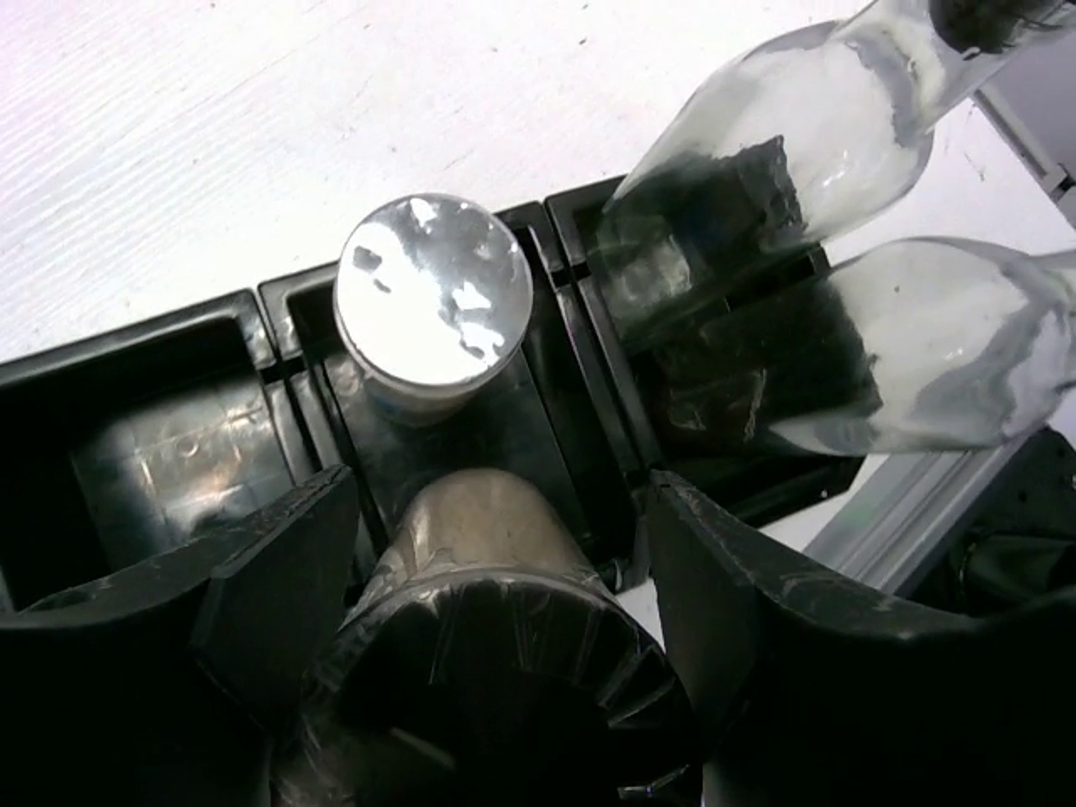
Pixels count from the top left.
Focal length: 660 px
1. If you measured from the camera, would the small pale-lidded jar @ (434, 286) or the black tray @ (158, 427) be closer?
the small pale-lidded jar
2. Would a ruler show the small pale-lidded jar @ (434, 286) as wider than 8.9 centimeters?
no
